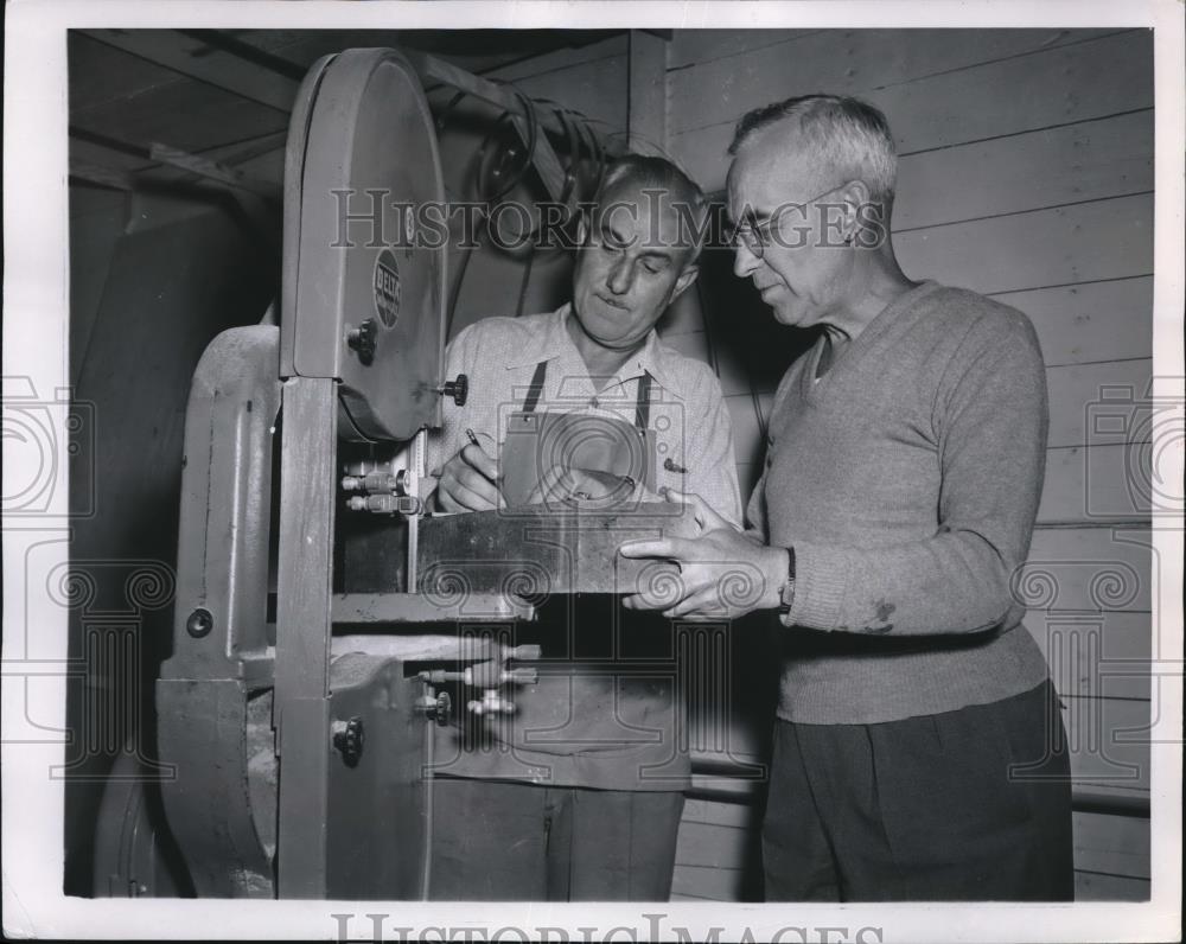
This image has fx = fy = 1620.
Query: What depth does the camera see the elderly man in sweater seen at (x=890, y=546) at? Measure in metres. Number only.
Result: 1.60
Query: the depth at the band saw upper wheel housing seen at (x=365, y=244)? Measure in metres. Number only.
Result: 1.49
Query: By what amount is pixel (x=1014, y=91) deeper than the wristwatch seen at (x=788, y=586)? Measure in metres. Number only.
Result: 0.72
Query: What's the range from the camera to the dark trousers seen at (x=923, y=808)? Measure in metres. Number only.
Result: 1.70
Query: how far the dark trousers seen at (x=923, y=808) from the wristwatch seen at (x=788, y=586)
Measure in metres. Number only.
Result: 0.35
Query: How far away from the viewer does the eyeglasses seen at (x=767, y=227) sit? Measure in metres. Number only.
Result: 1.81
